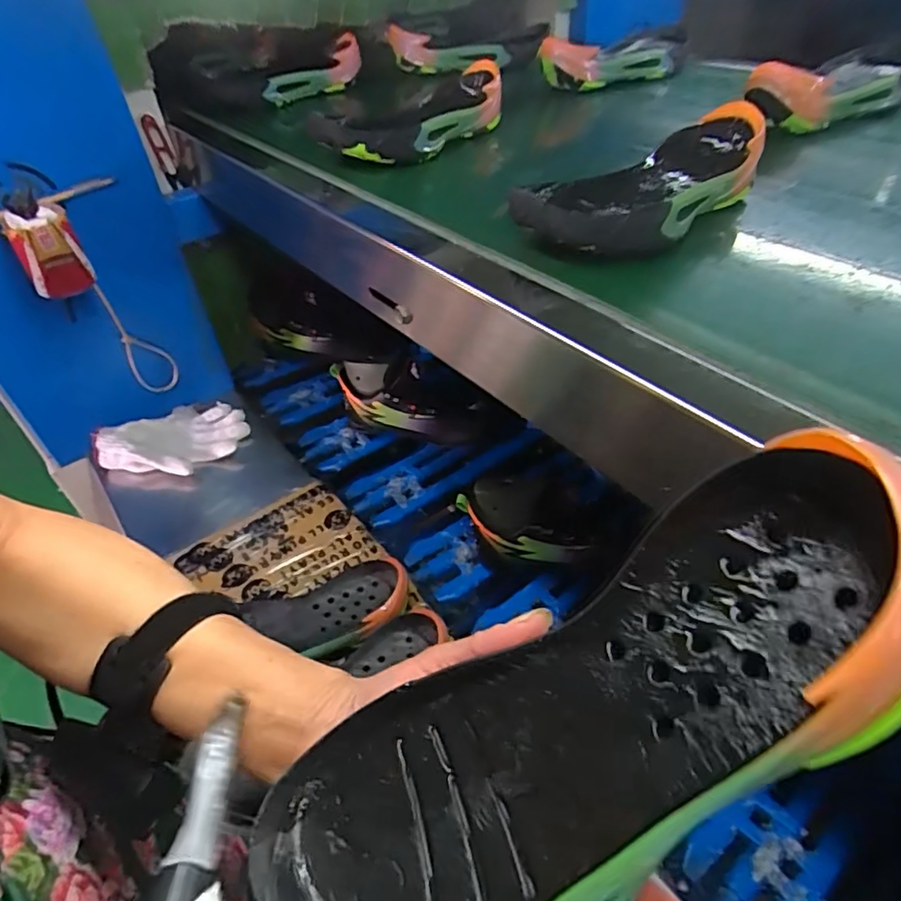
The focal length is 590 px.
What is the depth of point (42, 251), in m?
0.654
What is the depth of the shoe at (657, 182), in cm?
45.3
